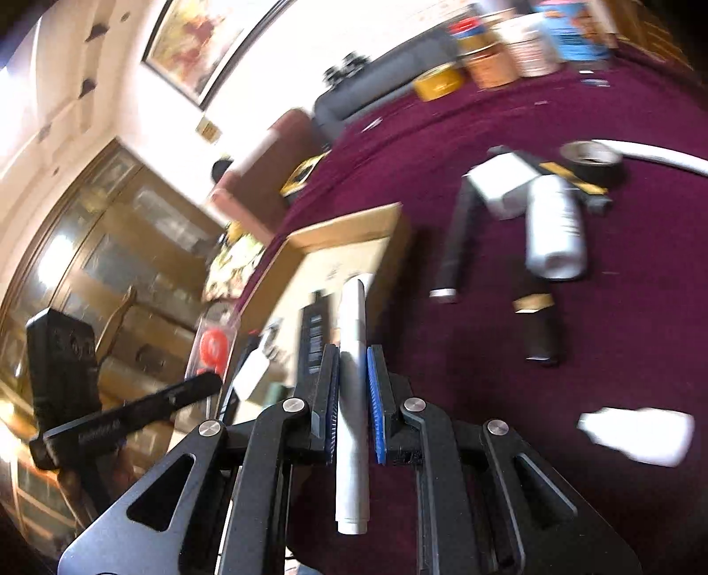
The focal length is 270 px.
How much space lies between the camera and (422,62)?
1.001 m

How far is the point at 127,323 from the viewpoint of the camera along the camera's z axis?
69.1 centimetres

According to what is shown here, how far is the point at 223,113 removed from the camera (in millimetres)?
1821

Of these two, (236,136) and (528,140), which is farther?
(236,136)

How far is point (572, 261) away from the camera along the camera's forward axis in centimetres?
12.4

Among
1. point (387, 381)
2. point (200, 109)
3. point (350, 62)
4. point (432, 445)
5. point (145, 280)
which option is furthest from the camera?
point (145, 280)

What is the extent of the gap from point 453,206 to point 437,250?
0.057m

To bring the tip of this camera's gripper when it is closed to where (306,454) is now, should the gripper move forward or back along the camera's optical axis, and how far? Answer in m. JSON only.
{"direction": "back", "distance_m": 0.059}

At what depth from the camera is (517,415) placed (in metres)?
0.121

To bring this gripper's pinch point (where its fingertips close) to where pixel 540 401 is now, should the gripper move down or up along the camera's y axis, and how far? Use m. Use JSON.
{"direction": "down", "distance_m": 0.025}

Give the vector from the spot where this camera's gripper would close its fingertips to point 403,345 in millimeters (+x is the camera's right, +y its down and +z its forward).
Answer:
(39, 4, 75)

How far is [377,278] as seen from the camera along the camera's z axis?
222 mm

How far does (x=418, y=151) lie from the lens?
1.198ft

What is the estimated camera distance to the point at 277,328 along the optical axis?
1.075ft

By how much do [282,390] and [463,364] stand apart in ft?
0.544

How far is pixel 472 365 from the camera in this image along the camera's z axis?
6.25 inches

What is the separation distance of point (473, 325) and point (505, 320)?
0.077 ft

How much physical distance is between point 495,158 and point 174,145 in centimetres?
326.5

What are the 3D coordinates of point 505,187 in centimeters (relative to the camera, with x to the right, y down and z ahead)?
(12.4, -8.5, 18.4)

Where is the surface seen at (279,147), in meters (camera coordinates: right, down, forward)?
(-0.453, -0.912, 1.501)

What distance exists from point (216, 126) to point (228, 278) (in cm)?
145.1

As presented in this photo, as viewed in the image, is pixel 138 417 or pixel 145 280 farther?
pixel 145 280

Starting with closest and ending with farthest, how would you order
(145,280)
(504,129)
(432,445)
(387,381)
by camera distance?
(432,445)
(387,381)
(504,129)
(145,280)

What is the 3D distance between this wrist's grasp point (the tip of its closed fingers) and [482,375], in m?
0.085

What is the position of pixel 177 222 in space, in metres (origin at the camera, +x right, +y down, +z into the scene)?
(-2.160, -0.862, 2.814)

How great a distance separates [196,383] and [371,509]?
0.484 ft

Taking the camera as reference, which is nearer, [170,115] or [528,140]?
[528,140]
